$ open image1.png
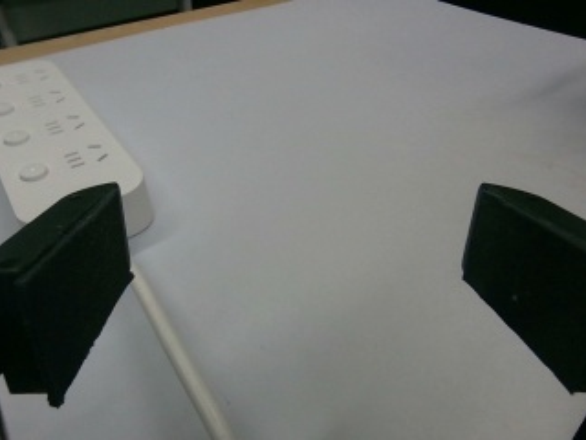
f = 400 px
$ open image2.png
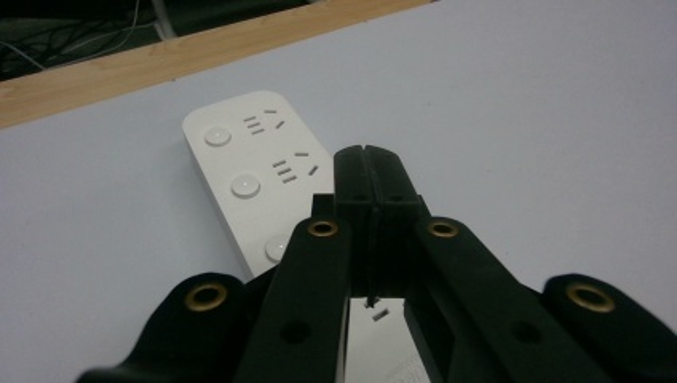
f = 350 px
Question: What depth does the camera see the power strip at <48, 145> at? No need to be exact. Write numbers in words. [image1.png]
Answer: Twenty-three centimetres

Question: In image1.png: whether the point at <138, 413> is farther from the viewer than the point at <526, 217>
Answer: Yep

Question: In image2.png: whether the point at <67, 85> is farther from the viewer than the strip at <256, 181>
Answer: Yep

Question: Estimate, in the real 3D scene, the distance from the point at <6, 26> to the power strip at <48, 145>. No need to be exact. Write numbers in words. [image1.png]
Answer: One hundred fifty-eight centimetres

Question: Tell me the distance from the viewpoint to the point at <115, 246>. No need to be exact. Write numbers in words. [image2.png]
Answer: Nineteen centimetres

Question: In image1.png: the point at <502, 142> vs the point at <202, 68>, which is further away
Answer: The point at <202, 68>

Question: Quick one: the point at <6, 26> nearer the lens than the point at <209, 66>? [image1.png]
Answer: Nope

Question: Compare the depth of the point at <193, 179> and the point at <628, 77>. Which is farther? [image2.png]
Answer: The point at <628, 77>

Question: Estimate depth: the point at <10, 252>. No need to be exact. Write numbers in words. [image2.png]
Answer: Nineteen centimetres

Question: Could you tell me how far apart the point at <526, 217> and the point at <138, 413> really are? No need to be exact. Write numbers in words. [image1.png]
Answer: Sixteen centimetres

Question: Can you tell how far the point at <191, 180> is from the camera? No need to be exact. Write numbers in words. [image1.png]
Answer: Twenty-seven centimetres

